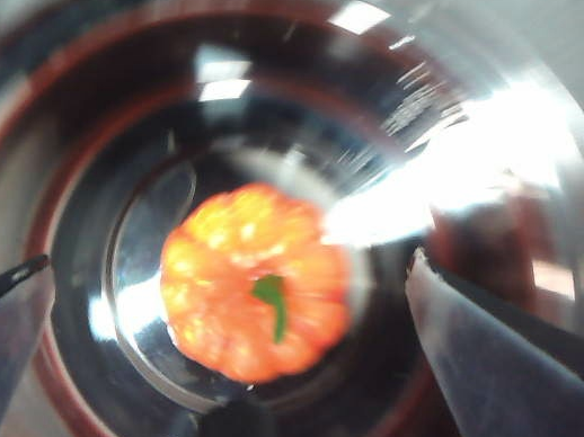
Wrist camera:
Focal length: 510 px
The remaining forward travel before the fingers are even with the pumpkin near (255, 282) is 4.5 centimetres.
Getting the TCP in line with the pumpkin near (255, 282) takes 0.9 centimetres right and 3.4 centimetres down.
